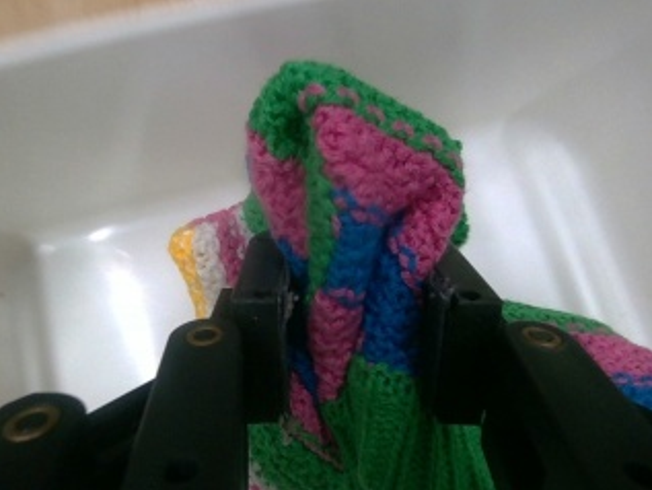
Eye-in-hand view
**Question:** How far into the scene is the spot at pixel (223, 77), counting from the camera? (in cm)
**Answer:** 12.8 centimetres.

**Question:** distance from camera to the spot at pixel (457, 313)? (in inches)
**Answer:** 2.9 inches.

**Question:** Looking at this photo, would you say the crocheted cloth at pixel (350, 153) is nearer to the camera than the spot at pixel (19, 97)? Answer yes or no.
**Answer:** Yes.

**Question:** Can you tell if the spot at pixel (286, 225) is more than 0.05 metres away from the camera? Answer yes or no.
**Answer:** Yes.

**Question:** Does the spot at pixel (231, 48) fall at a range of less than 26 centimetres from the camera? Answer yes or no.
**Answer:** Yes.

